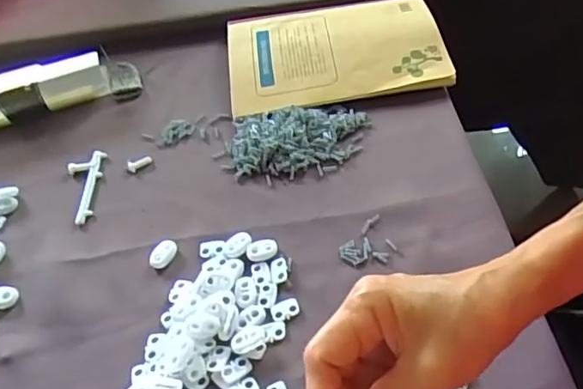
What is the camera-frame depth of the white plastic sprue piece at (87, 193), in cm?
47.2
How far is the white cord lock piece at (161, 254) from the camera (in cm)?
41.9
